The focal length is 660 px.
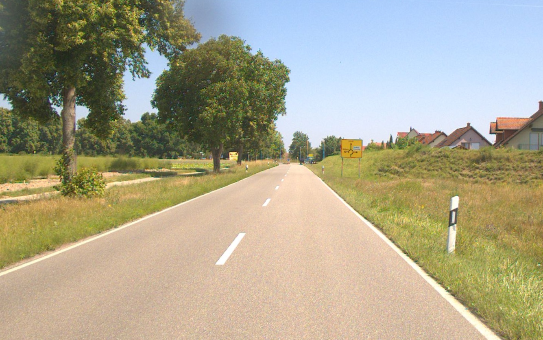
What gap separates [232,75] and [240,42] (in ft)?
18.1

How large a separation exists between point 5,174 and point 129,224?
77.2ft

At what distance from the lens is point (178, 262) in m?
9.85

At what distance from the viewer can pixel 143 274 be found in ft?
29.2

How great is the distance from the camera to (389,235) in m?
13.4

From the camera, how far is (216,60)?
182 ft

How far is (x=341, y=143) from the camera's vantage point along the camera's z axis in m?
58.0

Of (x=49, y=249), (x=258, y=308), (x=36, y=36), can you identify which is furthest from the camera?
(x=36, y=36)

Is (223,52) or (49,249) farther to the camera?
(223,52)

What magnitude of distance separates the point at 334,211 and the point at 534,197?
627 inches

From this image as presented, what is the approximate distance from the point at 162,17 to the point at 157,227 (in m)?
8.62

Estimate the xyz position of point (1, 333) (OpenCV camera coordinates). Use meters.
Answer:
(-2.36, 1.36, 5.97)

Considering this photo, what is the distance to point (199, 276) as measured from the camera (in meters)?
8.47

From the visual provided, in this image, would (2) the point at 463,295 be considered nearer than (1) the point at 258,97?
Yes

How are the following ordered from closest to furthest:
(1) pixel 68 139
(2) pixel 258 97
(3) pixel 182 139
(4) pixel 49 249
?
(4) pixel 49 249
(1) pixel 68 139
(2) pixel 258 97
(3) pixel 182 139

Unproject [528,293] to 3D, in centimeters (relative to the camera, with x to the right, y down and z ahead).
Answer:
(276, 127, 693)

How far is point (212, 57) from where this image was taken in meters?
55.4

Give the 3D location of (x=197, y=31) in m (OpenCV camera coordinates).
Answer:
(-2.52, -4.55, 22.75)

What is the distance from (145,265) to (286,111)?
179 ft

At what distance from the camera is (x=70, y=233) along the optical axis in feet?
42.3

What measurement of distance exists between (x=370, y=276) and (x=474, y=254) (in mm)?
2081

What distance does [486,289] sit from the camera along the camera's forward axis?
22.7 feet

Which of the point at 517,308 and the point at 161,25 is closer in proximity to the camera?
the point at 517,308
